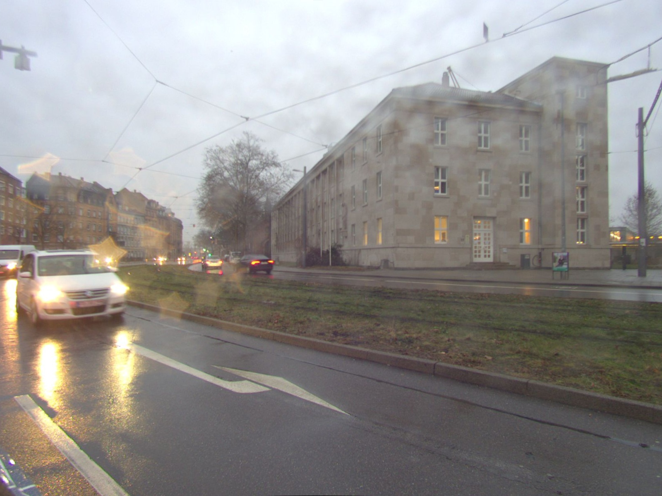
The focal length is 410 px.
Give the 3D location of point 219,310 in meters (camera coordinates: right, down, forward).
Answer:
(-2.70, 1.48, 9.93)

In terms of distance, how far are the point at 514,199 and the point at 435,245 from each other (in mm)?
7597

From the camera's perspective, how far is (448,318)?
860 cm

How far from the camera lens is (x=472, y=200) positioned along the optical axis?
101 ft

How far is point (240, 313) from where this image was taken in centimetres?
925

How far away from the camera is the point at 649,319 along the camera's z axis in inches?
336

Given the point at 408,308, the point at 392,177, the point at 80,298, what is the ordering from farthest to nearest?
the point at 392,177 → the point at 408,308 → the point at 80,298

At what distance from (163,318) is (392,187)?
22.5 m

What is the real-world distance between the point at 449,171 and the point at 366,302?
20.9 meters

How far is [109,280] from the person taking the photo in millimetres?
9658

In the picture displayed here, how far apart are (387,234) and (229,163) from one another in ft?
115

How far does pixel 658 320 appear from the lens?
27.9 ft

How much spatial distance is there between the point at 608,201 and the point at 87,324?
35645 millimetres

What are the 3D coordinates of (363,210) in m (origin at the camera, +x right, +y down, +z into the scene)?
(2.80, -3.14, 35.46)

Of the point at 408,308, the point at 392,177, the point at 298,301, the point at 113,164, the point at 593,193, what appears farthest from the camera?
the point at 593,193

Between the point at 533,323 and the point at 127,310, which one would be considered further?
the point at 127,310

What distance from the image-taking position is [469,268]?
2960cm

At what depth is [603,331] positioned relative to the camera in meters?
7.20

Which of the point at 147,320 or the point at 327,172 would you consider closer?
the point at 147,320

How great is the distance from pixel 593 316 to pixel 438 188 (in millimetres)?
21997

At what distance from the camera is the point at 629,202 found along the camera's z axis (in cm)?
7067

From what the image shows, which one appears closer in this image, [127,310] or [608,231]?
[127,310]

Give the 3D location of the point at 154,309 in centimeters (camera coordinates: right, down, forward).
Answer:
(-444, 150, 1029)
